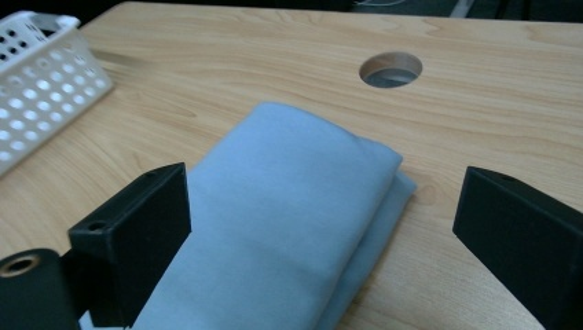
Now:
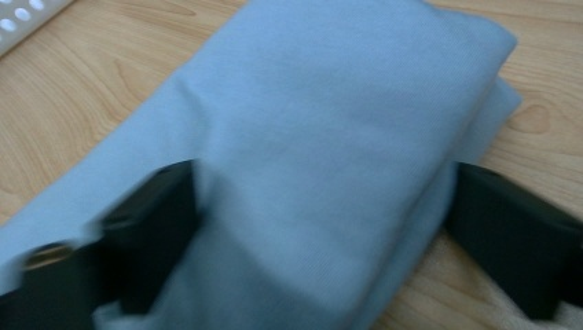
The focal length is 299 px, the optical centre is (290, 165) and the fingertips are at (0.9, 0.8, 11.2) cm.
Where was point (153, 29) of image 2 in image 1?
[163, 127]
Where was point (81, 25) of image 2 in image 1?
[103, 123]
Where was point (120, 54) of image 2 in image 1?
[137, 148]
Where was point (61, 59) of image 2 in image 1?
[87, 152]
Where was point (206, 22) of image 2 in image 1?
[205, 123]
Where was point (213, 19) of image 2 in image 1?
[211, 121]
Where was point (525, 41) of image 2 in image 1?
[422, 141]
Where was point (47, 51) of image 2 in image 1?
[75, 145]
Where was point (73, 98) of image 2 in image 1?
[100, 185]
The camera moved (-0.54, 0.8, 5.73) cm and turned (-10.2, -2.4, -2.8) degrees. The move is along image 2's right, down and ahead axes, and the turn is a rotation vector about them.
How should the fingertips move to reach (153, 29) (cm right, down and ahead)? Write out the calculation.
In image 1: (163, 127)
Lens distortion: small
Without the rotation = (163, 127) rotated by (10.2, 2.4, 2.8) degrees = (176, 66)
Parallax in y = 66 - 29 = 37 px
Pixels from centre = 66 - 165 = -99 px
Depth = (focal length * move down - pixels from centre * move ahead) / parallax = (299 * 0.8 - (-99) * 5.73) / 37 = (239.2 - (-567.27)) / 37 = 806.47 / 37 = 21.8 cm
Right of the camera = (x - centre x) * depth / focal length = (153 - 290) * 21.8 / 299 = -10.0 cm
Down from the camera = (y - centre y) * depth / focal length = (29 - 165) * 21.8 / 299 = -9.9 cm
Offset = (right, down, depth) - fingertips = (-10.0, -9.9, 21.8) - (0.9, 0.8, 11.2) = (-10.9, -10.7, 10.6) cm
Between the fingers? no
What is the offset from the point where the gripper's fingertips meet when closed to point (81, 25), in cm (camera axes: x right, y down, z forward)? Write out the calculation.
In image 1: (103, 123)
Lens distortion: small
Without the rotation = (103, 123) rotated by (10.2, 2.4, 2.8) degrees = (116, 59)
Parallax in x = 116 - 81 = 35 px
Pixels from centre = 116 - 290 = -174 px
Depth = (focal length * move right - pixels from centre * move ahead) / parallax = (299 * (-0.54) - (-174) * 5.73) / 35 = (-161.46 - (-997.02)) / 35 = 835.56 / 35 = 23.9 cm
Right of the camera = (x - centre x) * depth / focal length = (81 - 290) * 23.9 / 299 = -16.7 cm
Down from the camera = (y - centre y) * depth / focal length = (25 - 165) * 23.9 / 299 = -11.2 cm
Offset = (right, down, depth) - fingertips = (-16.7, -11.2, 23.9) - (0.9, 0.8, 11.2) = (-17.6, -12.0, 12.7) cm
Between the fingers? no
